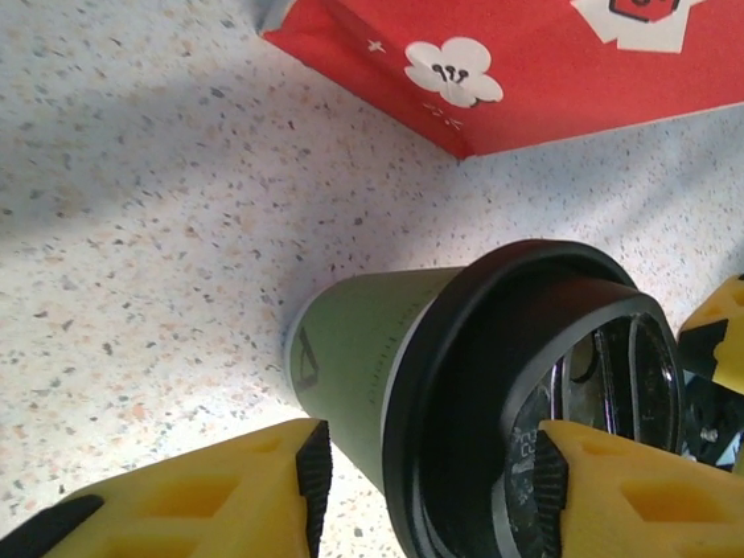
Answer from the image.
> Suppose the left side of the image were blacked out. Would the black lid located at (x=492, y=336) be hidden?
no
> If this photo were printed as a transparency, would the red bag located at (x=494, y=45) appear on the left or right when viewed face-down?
left
